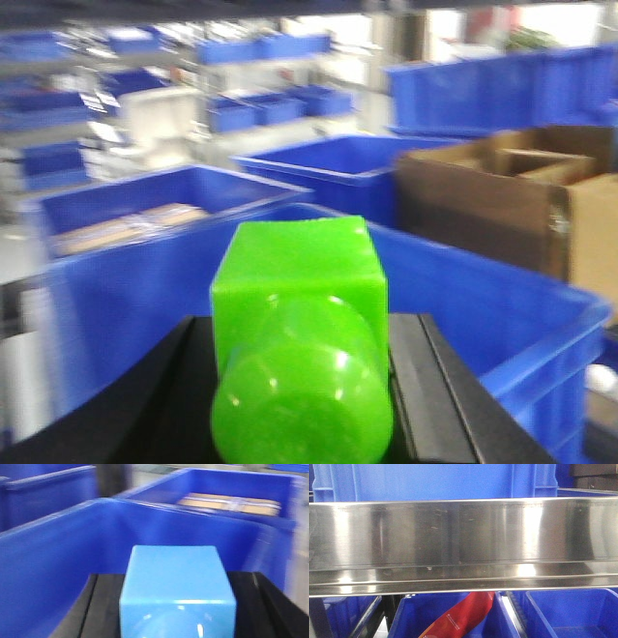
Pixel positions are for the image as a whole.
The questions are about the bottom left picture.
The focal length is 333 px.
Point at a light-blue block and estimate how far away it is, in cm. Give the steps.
Position in the image: (178, 581)
Endpoints: (120, 612), (236, 612)
Apparent span = 236 - 120 = 116 px
True span: about 3.1 cm
Depth = focal length * true span / apparent span = 333 * 3.1 / 116 = 8.9 cm
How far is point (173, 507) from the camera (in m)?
0.581
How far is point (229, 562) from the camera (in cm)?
54.8
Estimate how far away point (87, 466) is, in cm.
88.2
